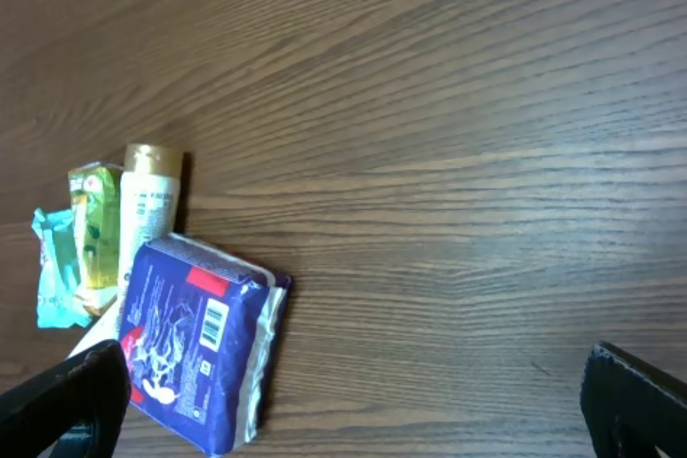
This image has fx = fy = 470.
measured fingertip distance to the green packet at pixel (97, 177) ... 15.6 inches
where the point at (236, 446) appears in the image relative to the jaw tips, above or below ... Below
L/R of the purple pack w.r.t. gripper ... Left
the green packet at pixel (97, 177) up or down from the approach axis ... Down
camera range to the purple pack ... 12.9 inches
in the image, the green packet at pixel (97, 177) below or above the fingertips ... Above
